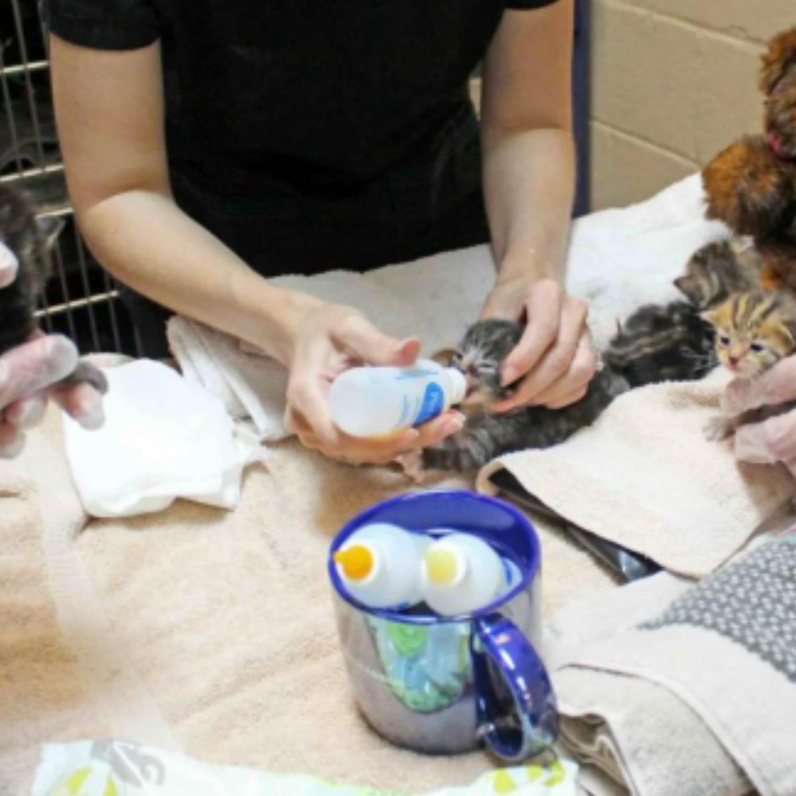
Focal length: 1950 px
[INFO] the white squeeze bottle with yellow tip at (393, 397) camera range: 1.3 meters
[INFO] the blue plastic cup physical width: 0.1 meters
